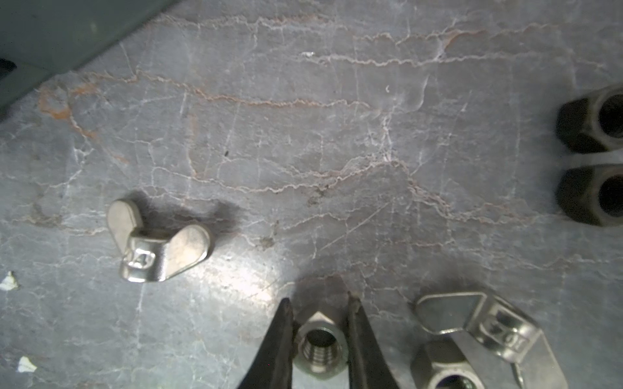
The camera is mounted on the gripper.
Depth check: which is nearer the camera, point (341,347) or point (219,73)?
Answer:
point (341,347)
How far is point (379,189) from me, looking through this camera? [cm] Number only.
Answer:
9.5
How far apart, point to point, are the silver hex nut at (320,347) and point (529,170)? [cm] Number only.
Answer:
10.9
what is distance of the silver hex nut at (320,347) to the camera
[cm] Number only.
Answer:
8.9
